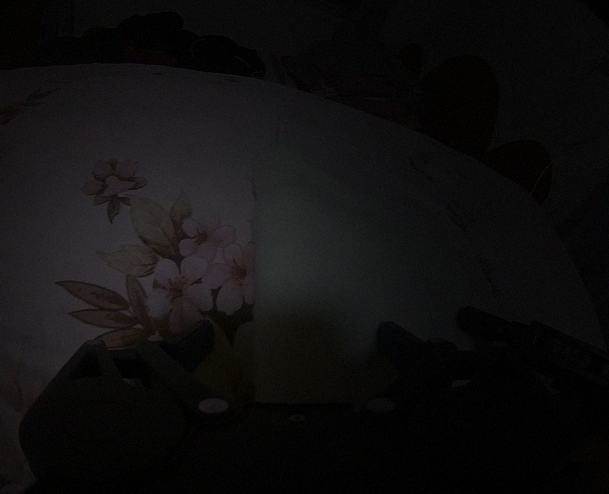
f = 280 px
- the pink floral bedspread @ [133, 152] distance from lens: 19.4 centimetres.
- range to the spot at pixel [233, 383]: 13.6 centimetres.
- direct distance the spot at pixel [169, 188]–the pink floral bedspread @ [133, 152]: 5.5 centimetres.
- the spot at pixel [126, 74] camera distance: 26.1 centimetres.
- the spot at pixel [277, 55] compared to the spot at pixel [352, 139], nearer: The spot at pixel [352, 139].
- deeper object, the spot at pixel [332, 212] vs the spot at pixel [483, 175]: The spot at pixel [483, 175].
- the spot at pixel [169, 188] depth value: 19.0 centimetres.
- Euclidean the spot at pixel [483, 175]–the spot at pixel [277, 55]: 142.6 centimetres.
